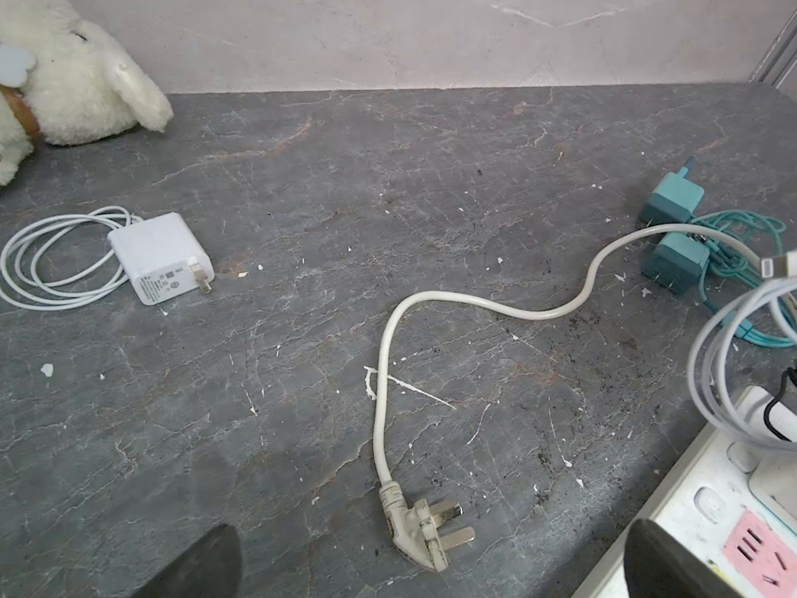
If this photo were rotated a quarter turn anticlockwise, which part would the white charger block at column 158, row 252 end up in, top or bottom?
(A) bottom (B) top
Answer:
A
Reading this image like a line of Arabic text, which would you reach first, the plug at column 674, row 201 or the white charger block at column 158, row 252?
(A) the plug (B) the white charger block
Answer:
A
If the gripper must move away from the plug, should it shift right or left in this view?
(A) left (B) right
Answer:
A
